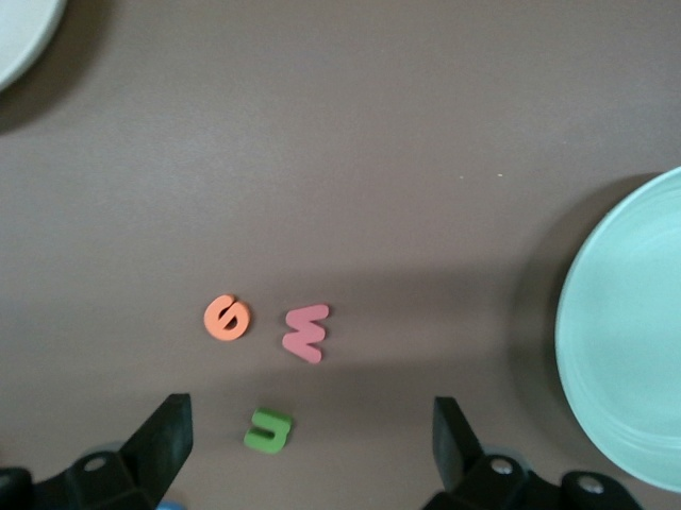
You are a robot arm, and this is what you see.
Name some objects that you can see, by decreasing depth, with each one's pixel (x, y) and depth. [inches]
1. blue object: [618, 332]; 9.8 in
2. pink foam letter: [305, 333]; 9.8 in

